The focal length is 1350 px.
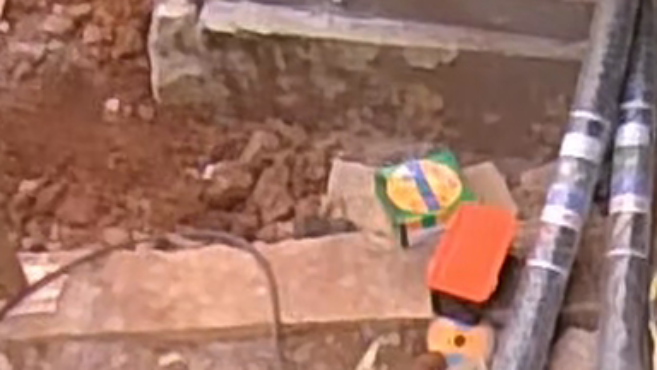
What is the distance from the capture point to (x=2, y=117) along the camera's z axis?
1781 millimetres

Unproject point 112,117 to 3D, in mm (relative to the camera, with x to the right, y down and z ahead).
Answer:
(-282, -89, 1775)

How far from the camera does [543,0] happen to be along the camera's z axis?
1.65 metres

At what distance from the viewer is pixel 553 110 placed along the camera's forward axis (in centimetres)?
166.6

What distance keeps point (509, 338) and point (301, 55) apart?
462mm

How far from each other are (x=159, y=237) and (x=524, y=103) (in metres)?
0.48

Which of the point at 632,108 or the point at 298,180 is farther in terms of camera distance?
the point at 298,180

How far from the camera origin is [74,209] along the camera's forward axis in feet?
5.56

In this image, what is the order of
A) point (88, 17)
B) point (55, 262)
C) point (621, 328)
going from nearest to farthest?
point (621, 328), point (55, 262), point (88, 17)

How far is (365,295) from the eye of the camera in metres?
1.58

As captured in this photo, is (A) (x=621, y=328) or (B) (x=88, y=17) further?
(B) (x=88, y=17)

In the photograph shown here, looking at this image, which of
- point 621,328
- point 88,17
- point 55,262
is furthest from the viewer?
point 88,17

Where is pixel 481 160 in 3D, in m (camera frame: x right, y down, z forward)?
(0.194, -0.031, 1.701)

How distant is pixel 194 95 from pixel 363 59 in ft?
0.76

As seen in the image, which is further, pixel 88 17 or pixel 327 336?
pixel 88 17

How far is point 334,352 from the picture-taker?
1558mm

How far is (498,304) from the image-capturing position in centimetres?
152.2

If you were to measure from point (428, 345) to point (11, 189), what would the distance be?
56.8 centimetres

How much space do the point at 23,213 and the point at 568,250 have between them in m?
0.67

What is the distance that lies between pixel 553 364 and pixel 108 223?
1.895 feet

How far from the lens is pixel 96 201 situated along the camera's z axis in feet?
5.61

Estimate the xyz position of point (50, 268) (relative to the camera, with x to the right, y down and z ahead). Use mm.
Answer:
(-331, 99, 1631)

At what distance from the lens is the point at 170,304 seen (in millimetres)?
1599
